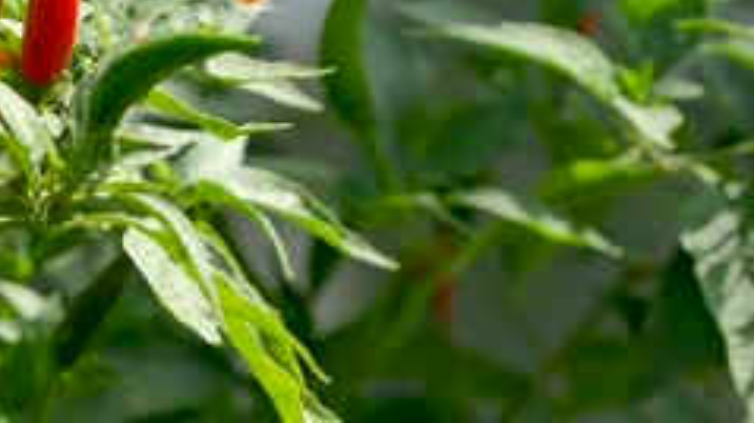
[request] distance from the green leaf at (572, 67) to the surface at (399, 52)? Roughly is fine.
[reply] 125 mm
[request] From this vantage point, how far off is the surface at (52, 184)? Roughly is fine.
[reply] 787 mm
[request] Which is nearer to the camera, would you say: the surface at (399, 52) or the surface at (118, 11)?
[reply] the surface at (118, 11)
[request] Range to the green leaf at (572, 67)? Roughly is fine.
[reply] 891 mm
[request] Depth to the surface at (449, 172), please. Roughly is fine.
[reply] 974 mm
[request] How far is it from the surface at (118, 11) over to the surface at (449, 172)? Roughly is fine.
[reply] 196 mm
